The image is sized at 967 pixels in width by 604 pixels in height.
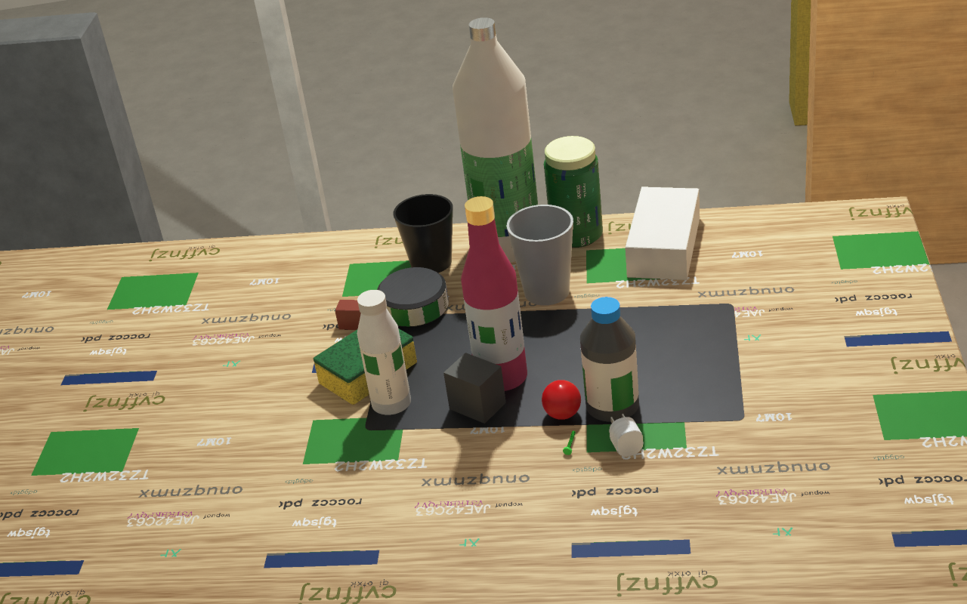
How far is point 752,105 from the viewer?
12.194 feet

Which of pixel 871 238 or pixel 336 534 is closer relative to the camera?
pixel 336 534

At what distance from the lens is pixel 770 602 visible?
129.6 cm

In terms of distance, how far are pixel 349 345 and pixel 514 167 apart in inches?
11.86

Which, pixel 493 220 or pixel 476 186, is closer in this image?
pixel 493 220

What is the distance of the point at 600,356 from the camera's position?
1.47 metres

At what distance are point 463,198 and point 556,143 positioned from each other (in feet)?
5.74

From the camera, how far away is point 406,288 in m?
1.71

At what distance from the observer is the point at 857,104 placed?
2.84 metres

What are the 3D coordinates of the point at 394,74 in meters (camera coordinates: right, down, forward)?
(-0.258, -0.663, 4.092)

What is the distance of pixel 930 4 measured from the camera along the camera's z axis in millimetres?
2707

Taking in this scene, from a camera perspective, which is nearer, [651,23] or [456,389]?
[456,389]

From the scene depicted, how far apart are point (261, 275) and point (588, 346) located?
0.54 m

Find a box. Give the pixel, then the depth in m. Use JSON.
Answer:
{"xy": [662, 233], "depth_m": 1.721}

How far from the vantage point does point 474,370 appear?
1.53 metres

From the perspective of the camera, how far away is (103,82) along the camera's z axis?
8.837ft

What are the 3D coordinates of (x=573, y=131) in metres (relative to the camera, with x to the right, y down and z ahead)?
(0.236, -0.449, 3.707)

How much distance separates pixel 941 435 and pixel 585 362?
373mm
